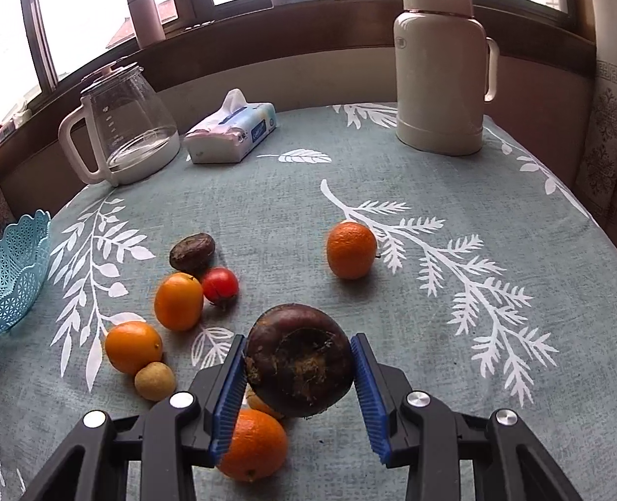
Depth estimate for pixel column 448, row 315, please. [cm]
About 18.2 cm.
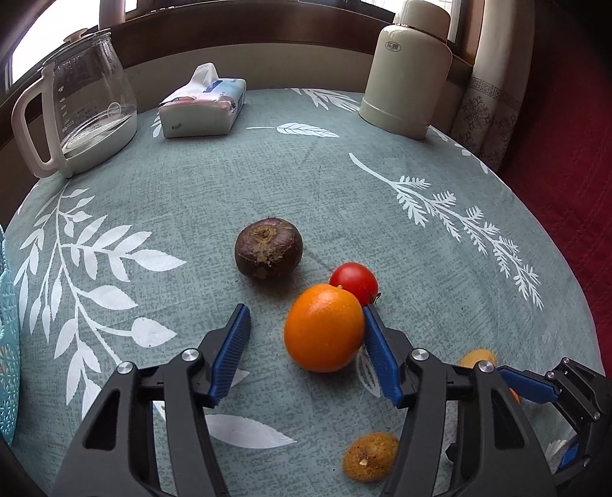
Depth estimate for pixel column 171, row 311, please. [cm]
About 11.7 cm.
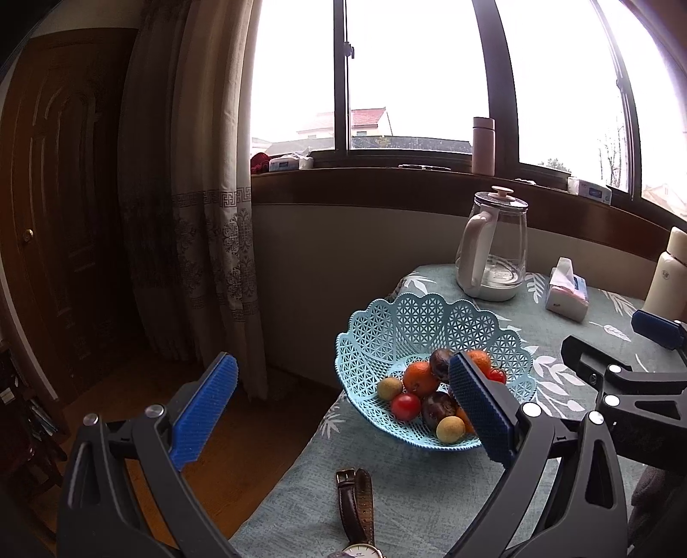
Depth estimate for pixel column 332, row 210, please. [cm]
About 77.8 cm.
